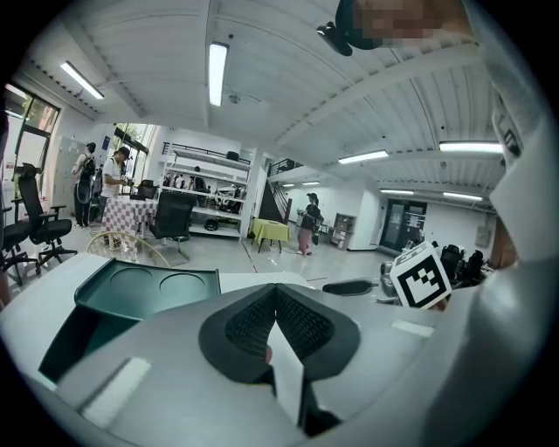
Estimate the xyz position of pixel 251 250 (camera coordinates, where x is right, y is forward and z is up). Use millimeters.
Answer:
(-544, 2836, -629)

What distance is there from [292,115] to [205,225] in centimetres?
308.9

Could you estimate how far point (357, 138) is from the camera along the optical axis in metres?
2.375

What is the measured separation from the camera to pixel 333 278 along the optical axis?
228.8cm

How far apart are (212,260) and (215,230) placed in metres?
1.250

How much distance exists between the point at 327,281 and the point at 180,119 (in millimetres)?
5008

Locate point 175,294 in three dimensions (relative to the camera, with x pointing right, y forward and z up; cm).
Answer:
(-17.3, 17.4, -12.5)

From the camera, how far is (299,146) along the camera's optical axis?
3503mm

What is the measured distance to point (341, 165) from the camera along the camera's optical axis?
155.35 inches

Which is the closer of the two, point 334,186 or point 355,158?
point 355,158

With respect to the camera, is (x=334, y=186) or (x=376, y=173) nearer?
(x=376, y=173)

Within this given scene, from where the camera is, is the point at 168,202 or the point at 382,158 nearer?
the point at 168,202

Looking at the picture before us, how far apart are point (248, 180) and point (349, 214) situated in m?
3.925

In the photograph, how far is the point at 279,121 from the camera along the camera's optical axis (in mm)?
2516

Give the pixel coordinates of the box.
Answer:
[139, 292]

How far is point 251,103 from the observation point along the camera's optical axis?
201.0 cm

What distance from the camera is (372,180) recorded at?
4.416m

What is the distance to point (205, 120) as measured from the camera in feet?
7.786
